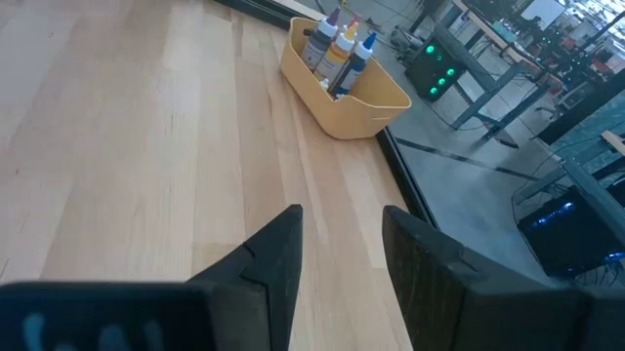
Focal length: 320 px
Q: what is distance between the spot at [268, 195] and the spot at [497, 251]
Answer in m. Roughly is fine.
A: 2.30
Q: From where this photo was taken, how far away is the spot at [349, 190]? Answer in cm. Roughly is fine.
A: 41
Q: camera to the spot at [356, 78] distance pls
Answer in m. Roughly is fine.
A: 0.53
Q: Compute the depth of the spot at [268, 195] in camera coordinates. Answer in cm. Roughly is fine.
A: 34
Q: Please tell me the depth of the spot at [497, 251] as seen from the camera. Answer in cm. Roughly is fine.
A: 215
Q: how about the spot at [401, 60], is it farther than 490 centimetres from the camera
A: No
